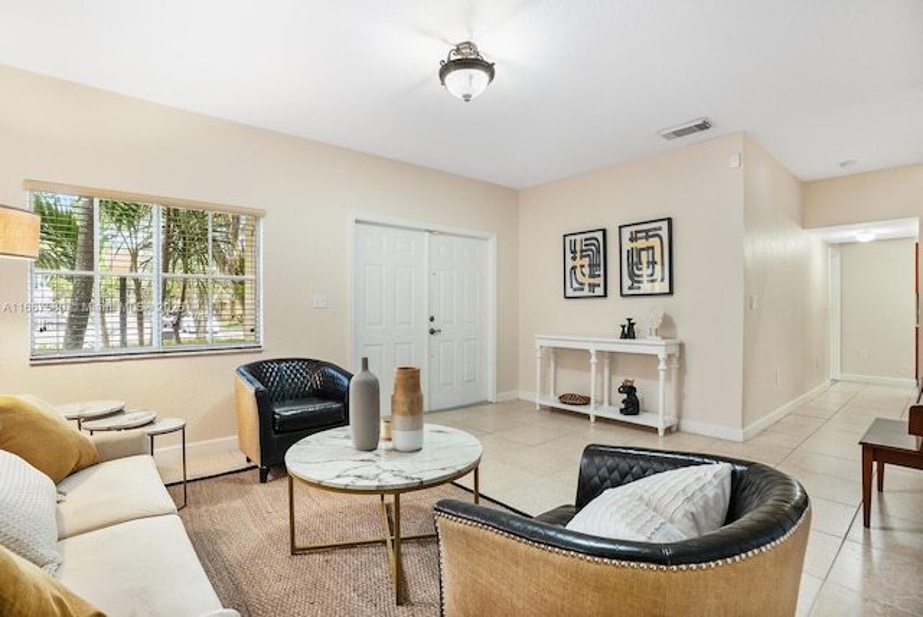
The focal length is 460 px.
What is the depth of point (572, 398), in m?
4.84
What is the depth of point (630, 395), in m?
4.39
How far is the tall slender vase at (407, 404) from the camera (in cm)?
205.7
